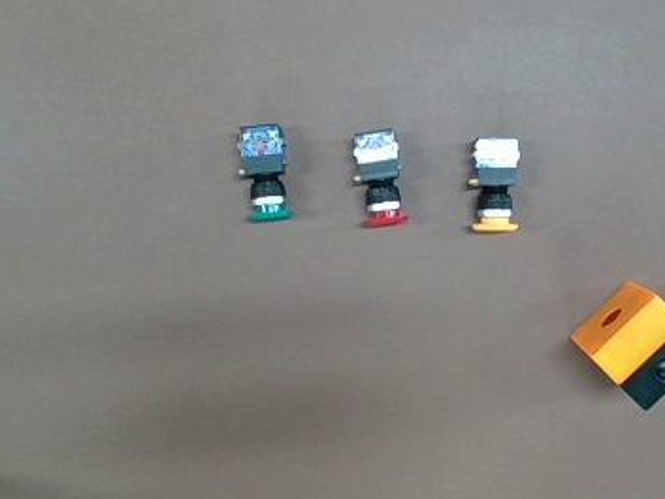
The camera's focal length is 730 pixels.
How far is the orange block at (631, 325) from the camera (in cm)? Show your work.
True span: about 7.0 cm
Endpoints: (596, 361), (660, 297)
Span in pixels = sqrt((660 - 596)^2 + (361 - 297)^2) = 91 px
Distance from the camera = focal length * true span / span in pixels = 730 * 7.0 / 91 = 56.2 cm
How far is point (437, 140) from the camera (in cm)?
62.6
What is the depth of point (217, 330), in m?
0.648
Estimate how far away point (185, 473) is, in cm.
66.7
